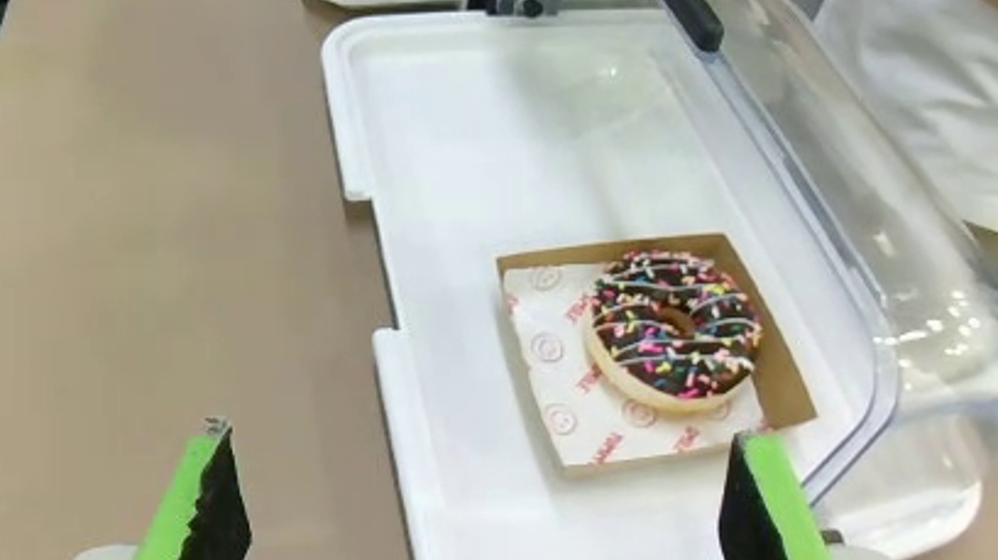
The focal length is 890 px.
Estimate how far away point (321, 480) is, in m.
0.413
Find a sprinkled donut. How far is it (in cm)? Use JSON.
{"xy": [671, 326], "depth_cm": 43.9}
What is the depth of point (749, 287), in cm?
46.8
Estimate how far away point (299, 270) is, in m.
0.504
